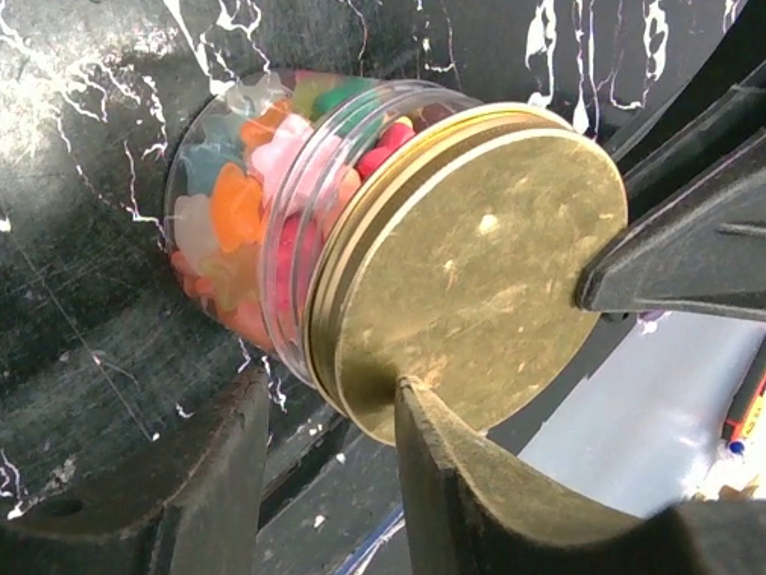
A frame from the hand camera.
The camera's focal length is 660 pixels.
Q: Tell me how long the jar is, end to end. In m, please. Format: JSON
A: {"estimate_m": 0.115}
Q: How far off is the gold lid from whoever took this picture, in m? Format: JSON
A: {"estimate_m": 0.132}
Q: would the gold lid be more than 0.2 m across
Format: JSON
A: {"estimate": false}
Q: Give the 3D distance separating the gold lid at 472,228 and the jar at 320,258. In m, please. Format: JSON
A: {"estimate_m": 0.031}
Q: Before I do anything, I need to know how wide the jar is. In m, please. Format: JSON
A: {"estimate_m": 0.070}
